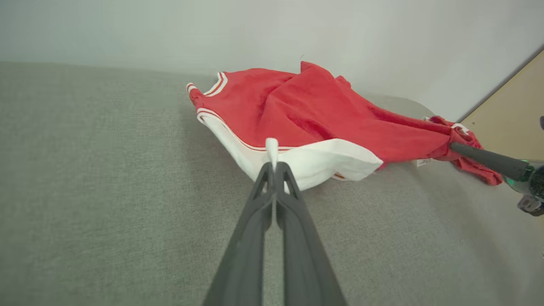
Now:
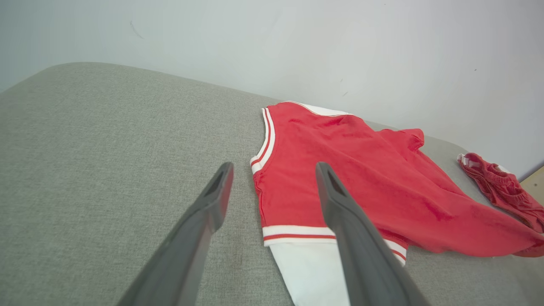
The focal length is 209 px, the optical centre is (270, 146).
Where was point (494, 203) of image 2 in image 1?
[458, 167]
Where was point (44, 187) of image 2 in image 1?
out of view
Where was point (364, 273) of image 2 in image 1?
on the gripper
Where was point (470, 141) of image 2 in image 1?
[422, 91]
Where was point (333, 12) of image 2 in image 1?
out of view
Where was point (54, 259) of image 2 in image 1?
out of view
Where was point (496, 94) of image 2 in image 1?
[448, 43]
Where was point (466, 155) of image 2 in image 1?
[430, 118]
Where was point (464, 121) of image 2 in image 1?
[418, 73]
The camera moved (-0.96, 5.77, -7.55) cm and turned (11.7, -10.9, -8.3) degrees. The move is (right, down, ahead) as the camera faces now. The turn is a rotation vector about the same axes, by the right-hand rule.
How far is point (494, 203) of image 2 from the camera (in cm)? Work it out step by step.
In image 1: (458, 167)
Lens distortion: too large to triangulate
Estimated depth ≈ 36.1 cm
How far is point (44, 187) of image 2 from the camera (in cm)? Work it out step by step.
In image 1: out of view, so can't triangulate
Estimated depth ≈ 16.9 cm
